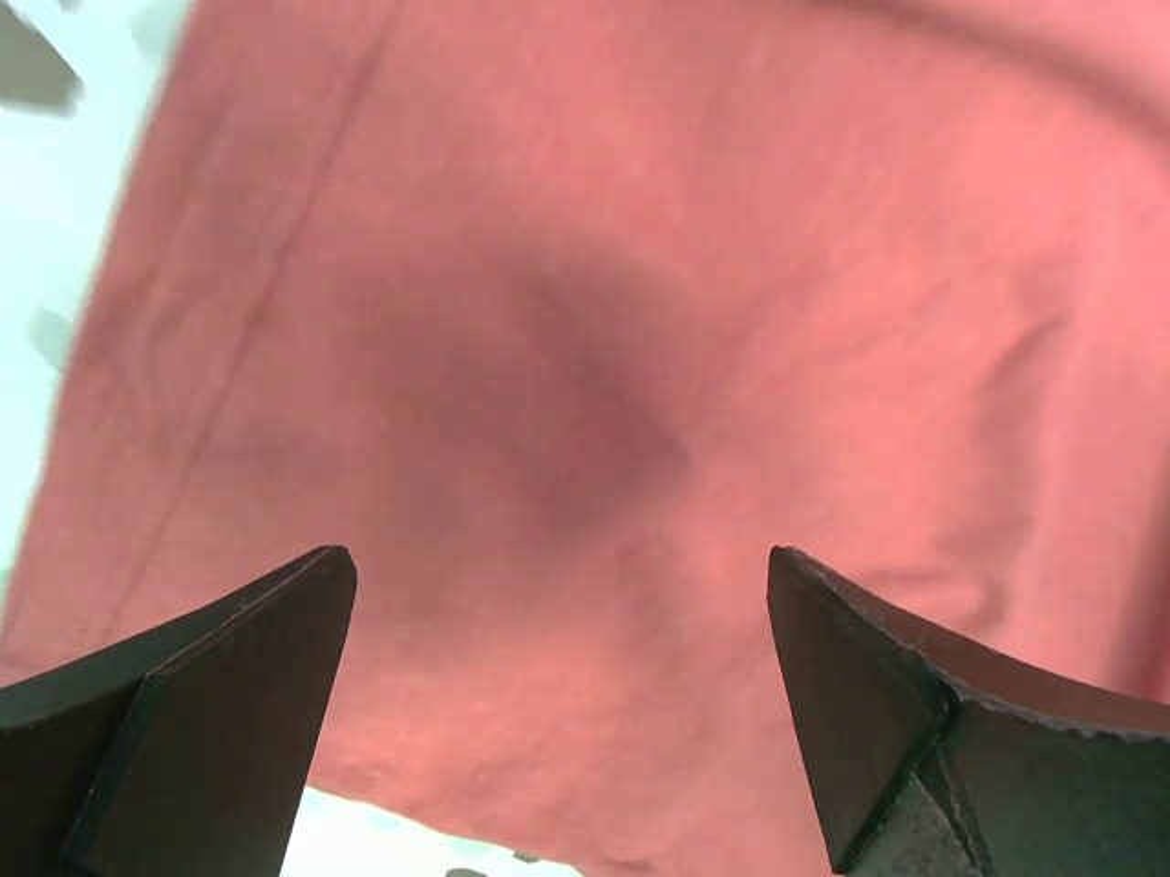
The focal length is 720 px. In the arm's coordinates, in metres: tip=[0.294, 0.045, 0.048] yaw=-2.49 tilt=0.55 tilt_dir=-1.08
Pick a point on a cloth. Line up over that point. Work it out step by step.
Cloth: at (567, 306)
Going straight down, the gripper lands at: (549, 497)
Gap right in the picture ≈ 0.006 m
Gap up in the picture ≈ 0.049 m
Picture right, in the arm's axes = (cos(yaw), sin(yaw)) = (cos(-2.49), sin(-2.49)) = (-0.795, -0.606)
Picture up, in the arm's axes = (-sin(yaw), cos(yaw)) = (0.606, -0.795)
Move = gap right * picture right + gap up * picture up = 0.006 * (-0.795, -0.606) + 0.049 * (0.606, -0.795) = (0.025, -0.043) m
Goal = tip + move = (0.294, 0.045) + (0.025, -0.043) = (0.319, 0.002) m
Distance to move = sqrt(0.025^2 + (-0.043)^2) = 0.050 m
Lined up to begin with (within 0.02 m)? 0.050 >= 0.02, so no
